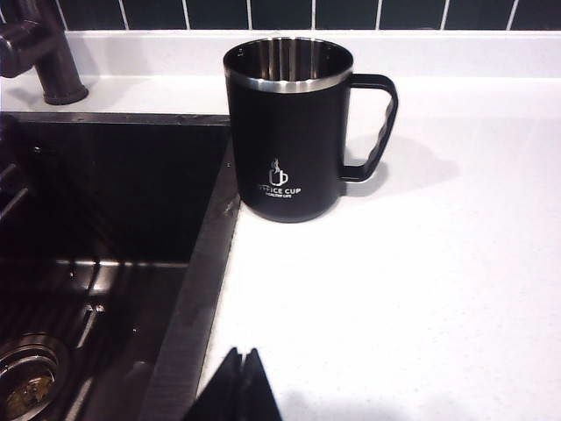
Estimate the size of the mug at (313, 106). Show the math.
Actual span ≈ 12.7 cm
Edges: (305, 37), (325, 210)
Span in the image = √((325 - 305)² + (210 - 37)²) = 174 px
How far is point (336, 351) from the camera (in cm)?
21.8
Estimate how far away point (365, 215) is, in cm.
30.7
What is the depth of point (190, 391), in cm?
19.8
